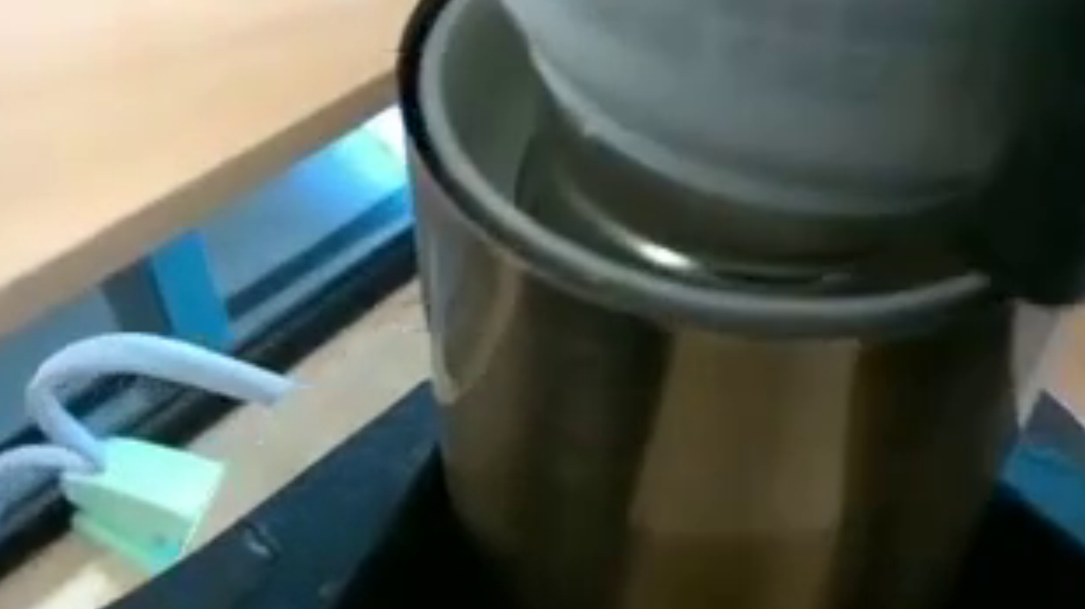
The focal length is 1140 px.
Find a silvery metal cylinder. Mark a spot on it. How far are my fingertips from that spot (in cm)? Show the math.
Where the fingertips would meet: at (658, 444), depth ≈ 11.0 cm
Silvery metal cylinder: at (726, 439), depth ≈ 6.4 cm
Ahead = object depth - fingertip depth = 6.4 - 11.0 = -4.6 cm
Right of the fingertips ≈ 0.0 cm
Down from the fingertips ≈ -0.8 cm
Straight-line distance = √(ahead² + right² + down²) = √((-4.6)² + 0.0² + (-0.8)²) = 4.7 cm
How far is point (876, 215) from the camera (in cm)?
6.0
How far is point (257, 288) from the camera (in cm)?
66.2
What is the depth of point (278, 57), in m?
0.779
